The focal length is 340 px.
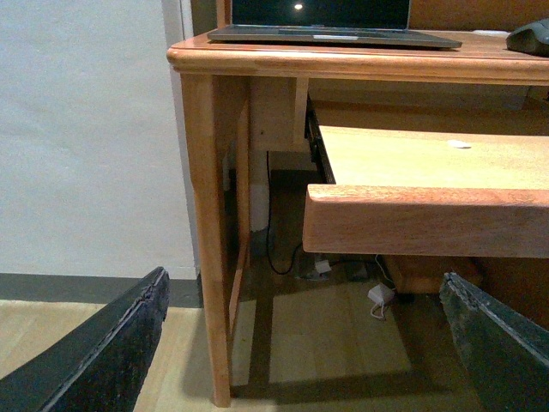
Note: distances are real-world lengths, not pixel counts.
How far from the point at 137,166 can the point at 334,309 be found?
672mm

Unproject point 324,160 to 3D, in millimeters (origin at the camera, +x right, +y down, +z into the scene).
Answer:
(46, -46, 312)

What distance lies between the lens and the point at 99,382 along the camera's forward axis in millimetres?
68

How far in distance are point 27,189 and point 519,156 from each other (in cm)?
92.0

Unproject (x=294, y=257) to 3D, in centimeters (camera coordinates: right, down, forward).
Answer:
(7.2, 16.5, 120.4)

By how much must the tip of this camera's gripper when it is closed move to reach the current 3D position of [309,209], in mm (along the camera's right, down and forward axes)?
(14, -23, 125)

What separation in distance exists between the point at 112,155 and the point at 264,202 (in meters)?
0.47

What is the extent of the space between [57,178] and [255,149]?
0.47 meters

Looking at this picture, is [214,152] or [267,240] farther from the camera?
[267,240]

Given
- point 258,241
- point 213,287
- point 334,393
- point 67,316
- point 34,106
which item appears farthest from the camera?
point 258,241

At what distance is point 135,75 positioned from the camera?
25.29 inches

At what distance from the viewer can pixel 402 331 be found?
0.95 meters

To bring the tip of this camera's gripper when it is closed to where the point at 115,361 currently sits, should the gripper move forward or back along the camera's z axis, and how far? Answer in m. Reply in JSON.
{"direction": "back", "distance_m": 0.029}

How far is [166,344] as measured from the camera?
885 mm

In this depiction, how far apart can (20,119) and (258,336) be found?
742mm

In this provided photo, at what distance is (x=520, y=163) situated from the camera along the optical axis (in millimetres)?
317

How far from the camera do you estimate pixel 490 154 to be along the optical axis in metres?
0.33

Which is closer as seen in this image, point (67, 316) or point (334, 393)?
point (334, 393)

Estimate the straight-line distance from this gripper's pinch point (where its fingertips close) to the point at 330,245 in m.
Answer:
0.14

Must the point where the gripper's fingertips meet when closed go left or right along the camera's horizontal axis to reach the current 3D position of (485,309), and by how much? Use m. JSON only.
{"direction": "right", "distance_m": 0.042}

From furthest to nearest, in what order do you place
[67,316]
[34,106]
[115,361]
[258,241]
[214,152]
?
[258,241] → [67,316] → [34,106] → [214,152] → [115,361]

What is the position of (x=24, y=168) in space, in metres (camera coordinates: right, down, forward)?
(-0.551, -0.093, 0.748)

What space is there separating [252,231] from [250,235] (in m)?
0.02

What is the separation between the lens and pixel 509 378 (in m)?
0.07

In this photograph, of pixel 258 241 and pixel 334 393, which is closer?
pixel 334 393

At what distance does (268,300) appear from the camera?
1.03 metres

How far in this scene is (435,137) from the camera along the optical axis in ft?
1.20
